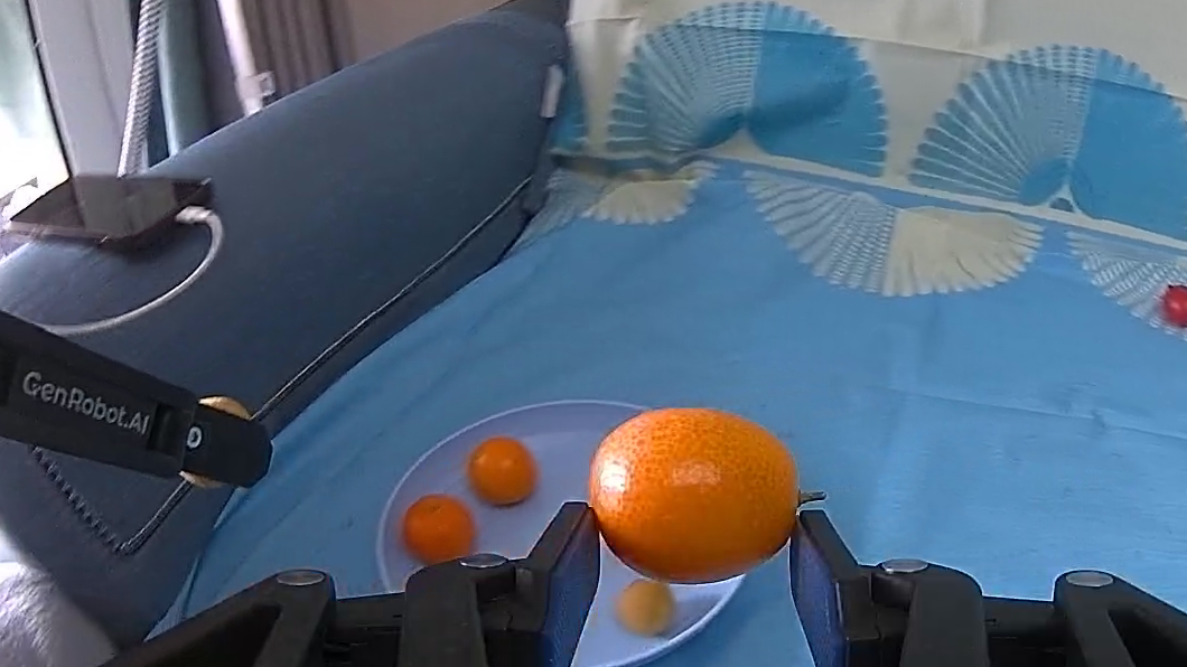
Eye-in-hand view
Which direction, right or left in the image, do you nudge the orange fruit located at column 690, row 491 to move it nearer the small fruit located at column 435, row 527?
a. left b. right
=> a.
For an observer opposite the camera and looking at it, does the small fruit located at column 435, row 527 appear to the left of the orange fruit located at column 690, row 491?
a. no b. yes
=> a.
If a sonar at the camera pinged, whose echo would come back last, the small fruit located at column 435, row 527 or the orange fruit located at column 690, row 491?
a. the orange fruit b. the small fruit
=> b.
